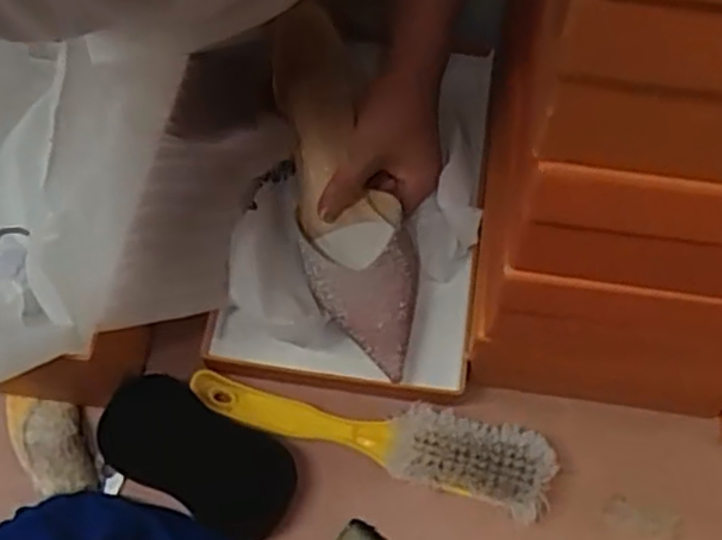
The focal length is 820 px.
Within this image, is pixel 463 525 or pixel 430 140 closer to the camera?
pixel 463 525

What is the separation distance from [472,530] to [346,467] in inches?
3.47

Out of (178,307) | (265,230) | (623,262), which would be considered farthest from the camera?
(265,230)

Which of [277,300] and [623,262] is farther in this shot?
[277,300]

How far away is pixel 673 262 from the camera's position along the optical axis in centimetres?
36.3

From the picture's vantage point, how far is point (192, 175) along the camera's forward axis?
1.704ft

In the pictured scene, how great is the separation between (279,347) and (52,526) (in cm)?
17.7

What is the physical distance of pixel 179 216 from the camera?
1.667ft

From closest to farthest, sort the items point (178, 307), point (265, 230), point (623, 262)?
point (623, 262) → point (178, 307) → point (265, 230)

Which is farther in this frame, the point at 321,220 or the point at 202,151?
the point at 321,220

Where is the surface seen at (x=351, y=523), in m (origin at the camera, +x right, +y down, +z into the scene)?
(-0.006, 0.159, 0.511)

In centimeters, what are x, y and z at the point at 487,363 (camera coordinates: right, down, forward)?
(7.7, 5.7, 49.9)

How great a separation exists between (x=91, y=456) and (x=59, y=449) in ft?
0.071

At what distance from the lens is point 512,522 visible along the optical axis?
511mm

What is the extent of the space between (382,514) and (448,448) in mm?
60

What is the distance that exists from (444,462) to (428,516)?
4.1 cm

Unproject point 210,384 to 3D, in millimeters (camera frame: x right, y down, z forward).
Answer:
(-98, 74, 533)

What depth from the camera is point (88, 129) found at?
519mm

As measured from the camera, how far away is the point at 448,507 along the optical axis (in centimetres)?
51.7

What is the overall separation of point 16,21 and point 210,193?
0.674 ft

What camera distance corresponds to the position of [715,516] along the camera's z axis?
51.5 cm

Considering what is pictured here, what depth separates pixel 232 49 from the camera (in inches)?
23.08

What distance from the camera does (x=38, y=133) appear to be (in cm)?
60.3
